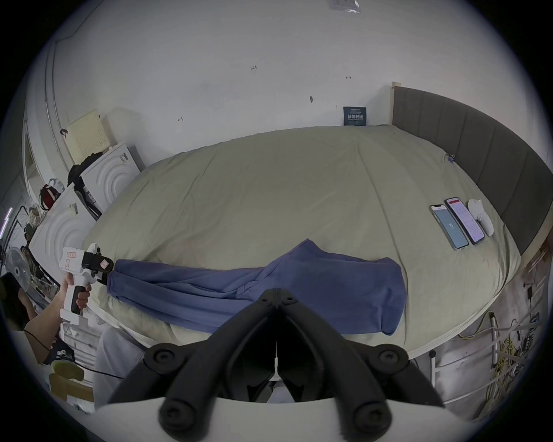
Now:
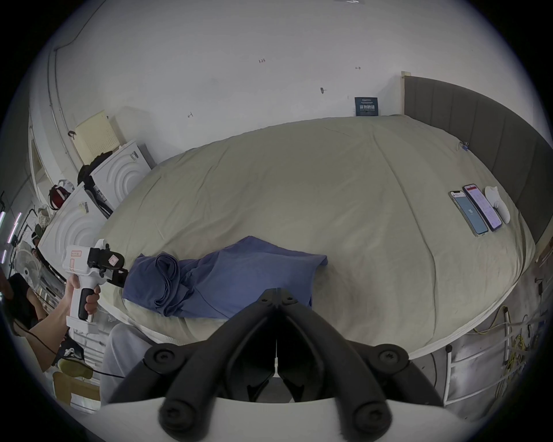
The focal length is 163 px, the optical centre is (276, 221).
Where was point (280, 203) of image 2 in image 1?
[261, 216]
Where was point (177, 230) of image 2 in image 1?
[163, 238]
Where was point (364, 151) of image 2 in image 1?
[347, 164]
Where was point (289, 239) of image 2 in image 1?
[268, 252]
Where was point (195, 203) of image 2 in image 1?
[181, 211]
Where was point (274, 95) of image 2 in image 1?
[264, 102]
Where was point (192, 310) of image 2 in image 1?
[178, 315]
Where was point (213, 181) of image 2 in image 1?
[199, 189]
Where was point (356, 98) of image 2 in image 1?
[345, 108]
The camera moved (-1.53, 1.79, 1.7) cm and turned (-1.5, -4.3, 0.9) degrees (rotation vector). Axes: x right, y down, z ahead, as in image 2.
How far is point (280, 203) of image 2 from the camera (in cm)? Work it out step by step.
In image 1: (261, 216)
Lens distortion: small
With the camera's turn undone = (261, 216) rotated by (1.5, 4.3, -0.9) degrees = (273, 212)
Parallax in y = 212 − 203 = 9 px, too small to triangulate
Depth by eye ≈ 36.6 cm
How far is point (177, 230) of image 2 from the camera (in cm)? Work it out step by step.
In image 1: (163, 238)
Lens distortion: too large to triangulate
Depth by eye ≈ 39.2 cm
